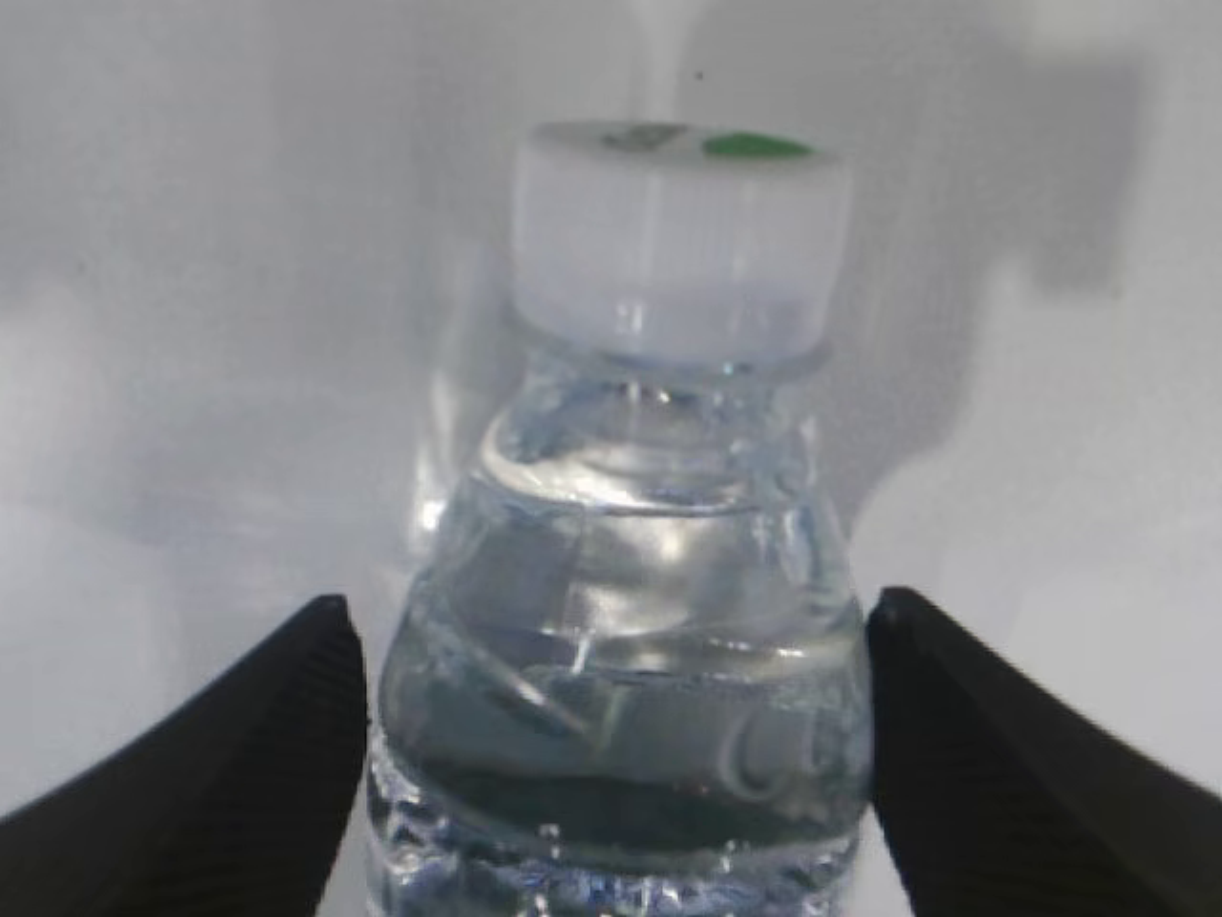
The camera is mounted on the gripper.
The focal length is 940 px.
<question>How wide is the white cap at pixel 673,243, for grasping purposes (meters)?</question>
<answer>about 0.028 meters</answer>
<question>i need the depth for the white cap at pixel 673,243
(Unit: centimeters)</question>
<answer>about 11.3 centimeters</answer>
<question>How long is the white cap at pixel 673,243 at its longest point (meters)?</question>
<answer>about 0.041 meters</answer>
